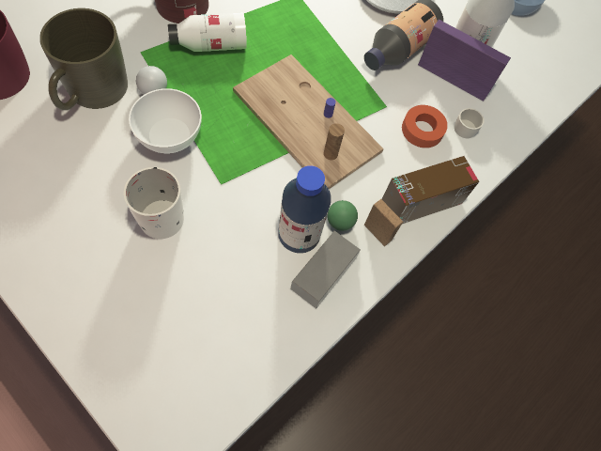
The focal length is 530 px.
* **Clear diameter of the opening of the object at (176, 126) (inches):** 3.5 inches
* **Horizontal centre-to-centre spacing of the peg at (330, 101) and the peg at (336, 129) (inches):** 2.7 inches
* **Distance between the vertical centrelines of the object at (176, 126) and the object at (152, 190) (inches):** 5.0 inches
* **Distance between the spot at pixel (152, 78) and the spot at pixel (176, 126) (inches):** 2.8 inches
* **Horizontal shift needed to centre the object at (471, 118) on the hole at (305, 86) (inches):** 9.7 inches
